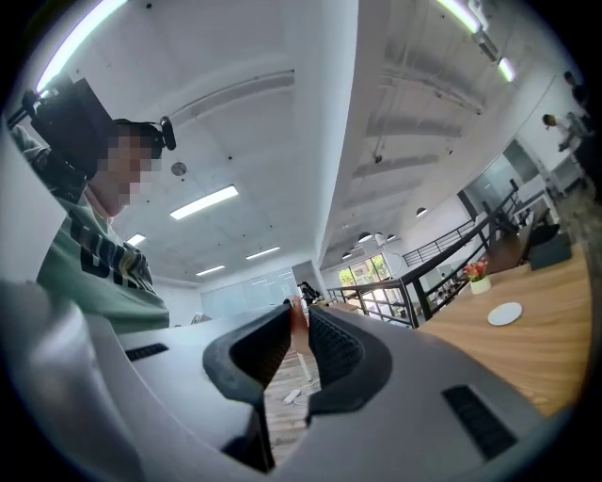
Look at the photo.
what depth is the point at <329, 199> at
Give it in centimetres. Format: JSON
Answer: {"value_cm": 190.4}
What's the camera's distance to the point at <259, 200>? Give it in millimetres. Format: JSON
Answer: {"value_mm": 3600}
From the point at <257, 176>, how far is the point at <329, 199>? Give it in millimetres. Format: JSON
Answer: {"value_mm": 1838}
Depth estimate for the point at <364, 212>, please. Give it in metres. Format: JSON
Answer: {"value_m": 6.136}
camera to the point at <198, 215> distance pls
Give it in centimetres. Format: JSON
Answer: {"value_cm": 320.2}
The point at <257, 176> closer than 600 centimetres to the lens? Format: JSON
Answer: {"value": true}
